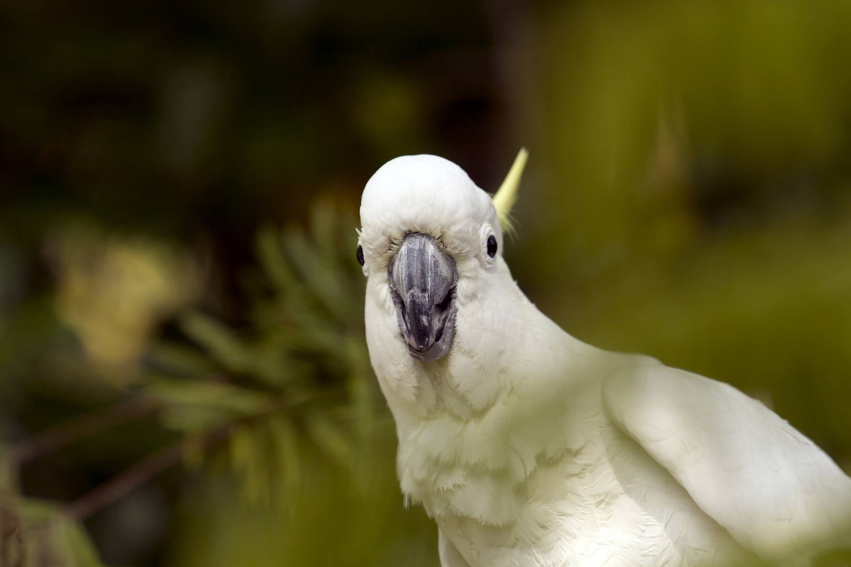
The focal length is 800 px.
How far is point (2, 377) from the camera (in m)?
0.517
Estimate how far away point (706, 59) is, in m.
0.144
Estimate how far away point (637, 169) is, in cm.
15.1
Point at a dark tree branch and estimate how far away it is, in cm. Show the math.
Pixel: (152, 468)
Endpoints: (65, 514), (278, 403)
Size in the image = √((278 - 65)² + (514 - 403)²) = 240 px
Real size ≈ 11.0 cm
Distance = focal length × real size / size in the image = 800 × 11.0 / 240 = 36.7 cm
